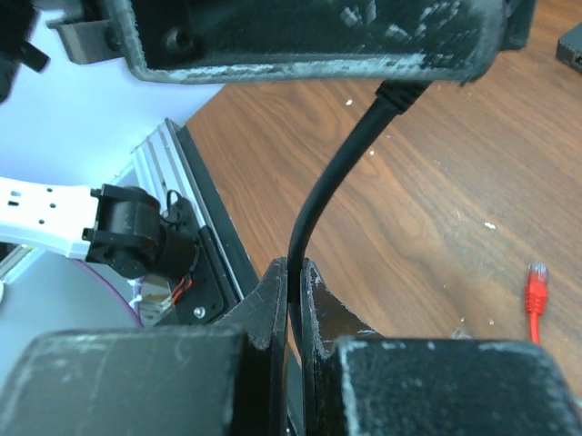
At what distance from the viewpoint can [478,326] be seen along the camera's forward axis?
0.297m

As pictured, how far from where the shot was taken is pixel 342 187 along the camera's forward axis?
1.360 feet

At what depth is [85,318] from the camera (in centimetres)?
56.3

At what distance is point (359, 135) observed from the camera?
0.093 m

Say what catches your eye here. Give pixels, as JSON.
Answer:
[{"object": "black cable", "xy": [318, 200]}]

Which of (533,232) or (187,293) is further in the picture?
(187,293)

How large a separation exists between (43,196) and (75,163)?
0.348 meters

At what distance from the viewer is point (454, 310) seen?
0.311 meters

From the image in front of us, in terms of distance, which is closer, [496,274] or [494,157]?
[496,274]

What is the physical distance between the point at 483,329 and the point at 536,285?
54mm

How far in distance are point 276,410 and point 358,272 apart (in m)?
0.311

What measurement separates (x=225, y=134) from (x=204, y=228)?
160 millimetres

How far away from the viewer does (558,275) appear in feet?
0.927

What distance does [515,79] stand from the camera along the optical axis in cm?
35.9

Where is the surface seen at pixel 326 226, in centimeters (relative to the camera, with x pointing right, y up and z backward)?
(3.1, -0.3, -40.6)

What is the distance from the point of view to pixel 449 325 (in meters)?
0.308

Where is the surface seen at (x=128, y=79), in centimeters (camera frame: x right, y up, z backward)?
(-27.7, 23.6, -57.9)

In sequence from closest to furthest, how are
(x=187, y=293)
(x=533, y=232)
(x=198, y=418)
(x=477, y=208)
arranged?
(x=198, y=418)
(x=533, y=232)
(x=477, y=208)
(x=187, y=293)
